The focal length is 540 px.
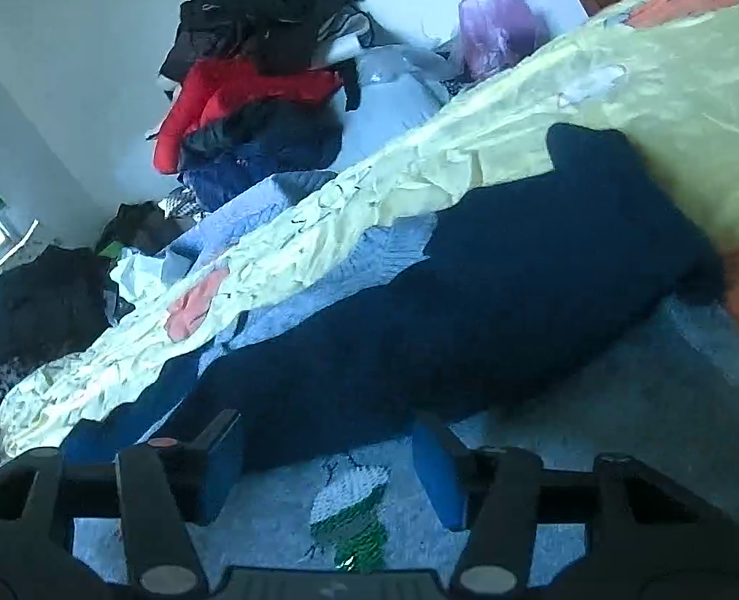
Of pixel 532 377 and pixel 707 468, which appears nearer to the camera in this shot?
pixel 707 468

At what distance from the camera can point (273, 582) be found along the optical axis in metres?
0.06

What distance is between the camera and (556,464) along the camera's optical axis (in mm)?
146

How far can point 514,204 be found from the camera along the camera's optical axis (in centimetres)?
27.7

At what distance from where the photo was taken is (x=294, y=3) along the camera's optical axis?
1813 millimetres

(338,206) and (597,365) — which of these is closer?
(597,365)

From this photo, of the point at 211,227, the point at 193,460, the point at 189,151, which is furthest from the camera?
the point at 189,151

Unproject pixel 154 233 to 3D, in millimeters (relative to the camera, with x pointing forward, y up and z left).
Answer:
(2421, 315, 1016)

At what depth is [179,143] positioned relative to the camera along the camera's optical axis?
176.4 centimetres

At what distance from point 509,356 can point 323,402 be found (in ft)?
0.29

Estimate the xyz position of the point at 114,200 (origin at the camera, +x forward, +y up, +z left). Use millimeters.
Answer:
(2778, 559, 1426)

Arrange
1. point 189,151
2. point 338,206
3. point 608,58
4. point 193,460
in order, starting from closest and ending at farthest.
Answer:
point 193,460 → point 608,58 → point 338,206 → point 189,151

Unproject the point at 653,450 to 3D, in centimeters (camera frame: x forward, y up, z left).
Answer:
(12.8, -4.0, -7.7)

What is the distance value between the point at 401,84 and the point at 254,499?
165.8 cm

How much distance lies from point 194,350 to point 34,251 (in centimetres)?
223.5

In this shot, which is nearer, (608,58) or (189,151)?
(608,58)

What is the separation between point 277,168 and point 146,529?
165.5 centimetres

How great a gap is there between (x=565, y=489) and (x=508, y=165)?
30.3 cm

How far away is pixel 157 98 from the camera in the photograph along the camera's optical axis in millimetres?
2386

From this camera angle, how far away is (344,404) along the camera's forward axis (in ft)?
0.74

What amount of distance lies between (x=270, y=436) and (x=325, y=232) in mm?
271

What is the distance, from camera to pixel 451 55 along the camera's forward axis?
1804mm

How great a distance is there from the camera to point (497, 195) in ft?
0.99
